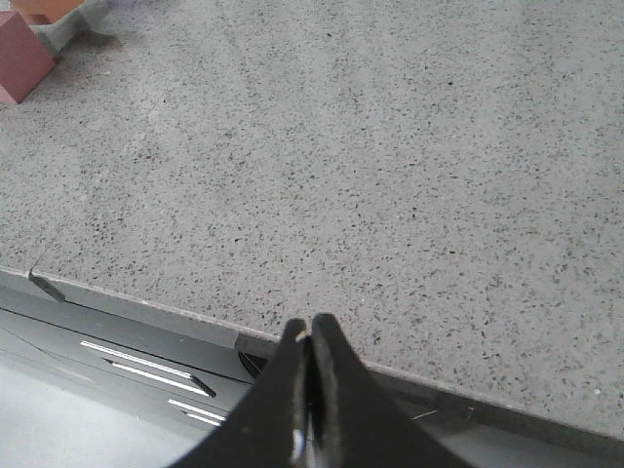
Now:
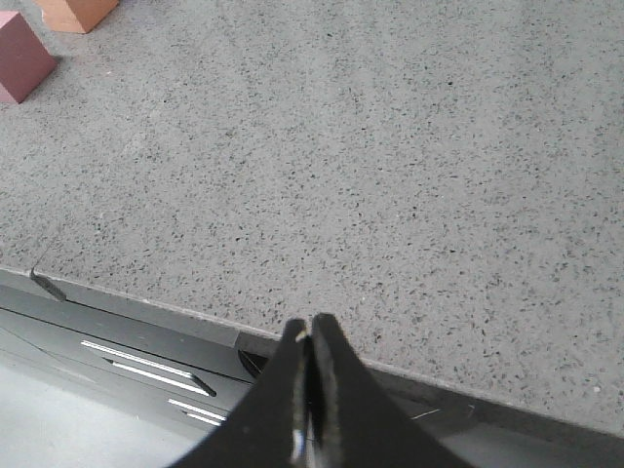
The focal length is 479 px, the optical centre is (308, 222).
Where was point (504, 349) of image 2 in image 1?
[504, 351]
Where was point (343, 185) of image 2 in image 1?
[343, 186]
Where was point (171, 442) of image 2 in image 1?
[170, 442]
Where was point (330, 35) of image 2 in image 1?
[329, 35]
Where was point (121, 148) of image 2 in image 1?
[120, 149]
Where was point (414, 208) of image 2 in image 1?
[414, 208]
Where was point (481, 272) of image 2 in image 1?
[480, 273]
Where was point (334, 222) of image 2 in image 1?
[334, 223]
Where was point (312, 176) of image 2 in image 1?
[311, 177]
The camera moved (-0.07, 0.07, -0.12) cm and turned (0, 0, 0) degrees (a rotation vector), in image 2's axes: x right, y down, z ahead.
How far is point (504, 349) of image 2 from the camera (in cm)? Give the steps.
Same point in image 1: (504, 351)
Lens distortion: small
With the camera's turn undone = (504, 351) rotated by (0, 0, 0) degrees = (504, 351)
Shift in y = 351 - 349 = 2 px, too small to triangulate
Depth ≈ 23.1 cm
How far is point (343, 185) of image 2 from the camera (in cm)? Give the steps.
Same point in image 1: (343, 186)
Lens distortion: small
With the camera's turn undone = (343, 186) rotated by (0, 0, 0) degrees = (343, 186)
Shift in y = 186 - 185 = 1 px, too small to triangulate
Depth ≈ 31.6 cm
